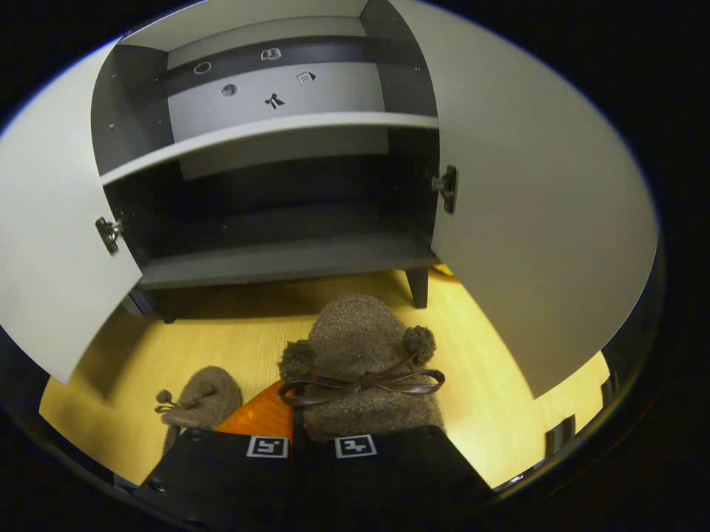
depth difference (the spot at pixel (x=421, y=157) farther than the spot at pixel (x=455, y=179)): 76 millimetres.
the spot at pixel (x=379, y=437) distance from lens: 62 millimetres.
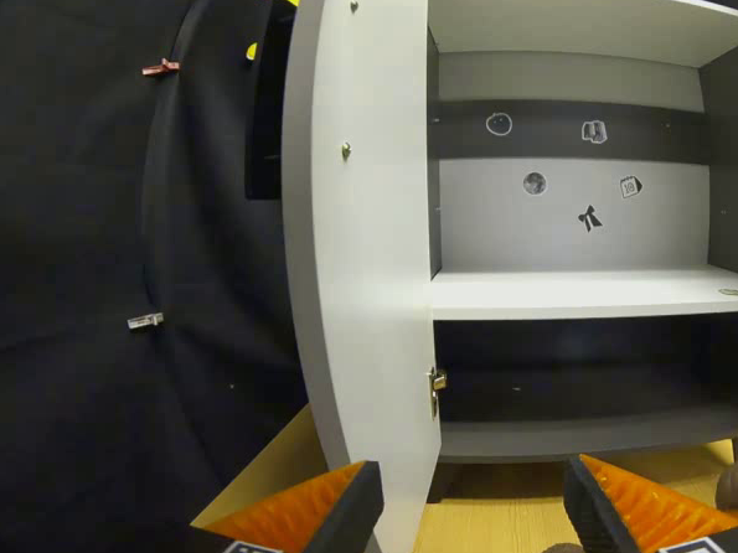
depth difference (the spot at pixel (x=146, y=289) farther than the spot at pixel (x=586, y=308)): 517 millimetres.
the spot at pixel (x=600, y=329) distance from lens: 573 millimetres.
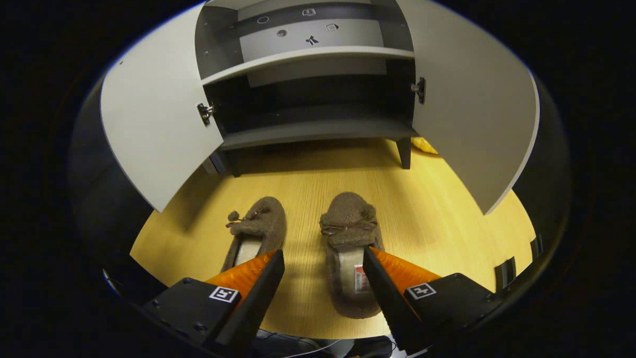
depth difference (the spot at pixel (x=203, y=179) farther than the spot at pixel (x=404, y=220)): 190 millimetres.
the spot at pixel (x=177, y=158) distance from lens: 232 millimetres.
